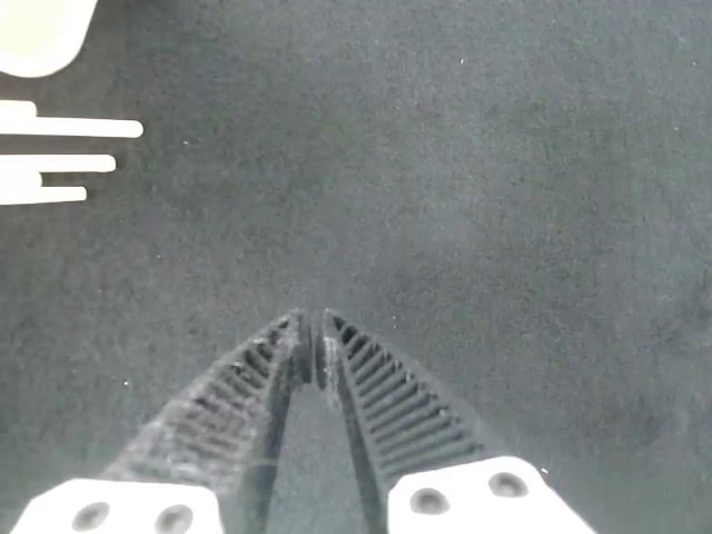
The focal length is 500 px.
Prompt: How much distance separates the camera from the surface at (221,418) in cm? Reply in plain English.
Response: From where the picture was taken, the surface at (221,418) is about 9.2 cm away.

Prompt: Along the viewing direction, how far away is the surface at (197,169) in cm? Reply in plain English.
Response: Along the camera's viewing axis, the surface at (197,169) is 18.5 cm out.

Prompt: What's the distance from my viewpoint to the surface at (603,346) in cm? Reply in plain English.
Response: The surface at (603,346) sits 20.0 cm from the camera.

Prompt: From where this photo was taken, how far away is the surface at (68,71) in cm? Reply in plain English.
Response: The z-distance from the camera to the surface at (68,71) is 18.2 cm.

